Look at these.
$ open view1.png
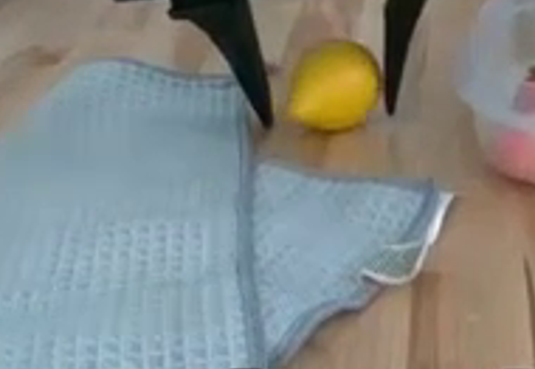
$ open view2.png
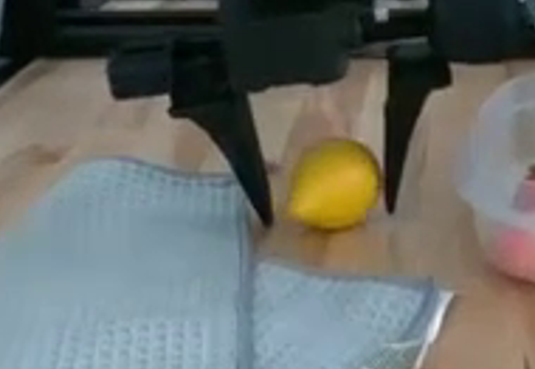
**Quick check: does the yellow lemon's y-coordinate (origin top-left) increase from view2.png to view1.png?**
no

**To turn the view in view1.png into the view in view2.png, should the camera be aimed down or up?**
up

